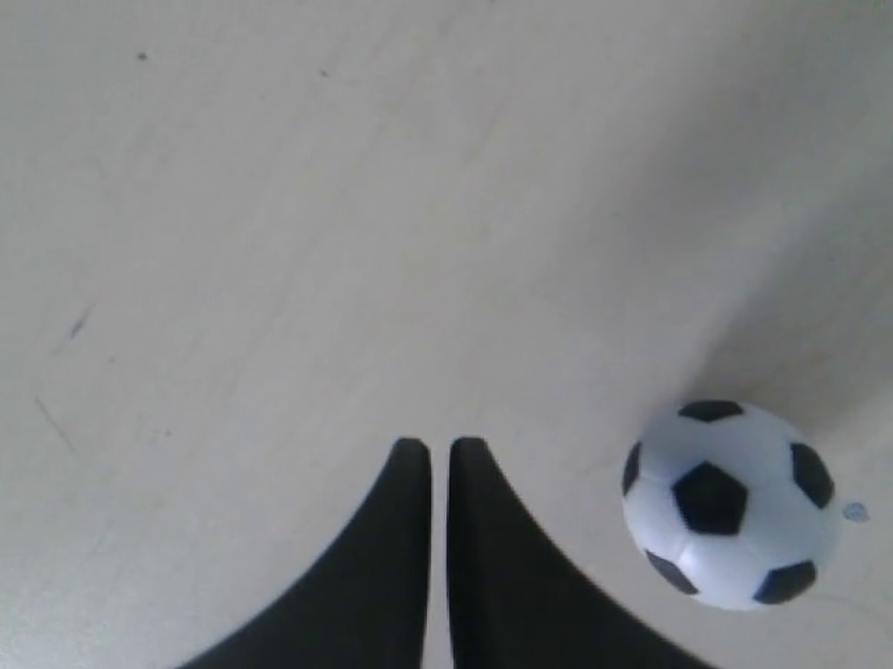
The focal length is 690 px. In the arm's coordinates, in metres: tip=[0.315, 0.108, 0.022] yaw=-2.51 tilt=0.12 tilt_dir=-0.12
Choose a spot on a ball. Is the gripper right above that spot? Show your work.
Ball: at (726, 506)
Where the gripper would land: (452, 420)
Error right in the image ≈ 0.045 m
Error up in the image ≈ 0.004 m
Image right, in the arm's axes = (cos(yaw), sin(yaw)) = (cos(-2.51), sin(-2.51)) = (-0.807, -0.590)
Image up, in the arm's axes = (-sin(yaw), cos(yaw)) = (0.590, -0.807)
Move = error right × image right + error up × image up = 0.045 × (-0.807, -0.590) + 0.004 × (0.590, -0.807) = (-0.034, -0.030) m
Target = tip + move = (0.315, 0.108) + (-0.034, -0.030) = (0.281, 0.078) m
Length of the move = √((-0.034)² + (-0.030)²) = 0.045 m
Lined up (within 0.02 m)? 0.045 ≥ 0.02, so no
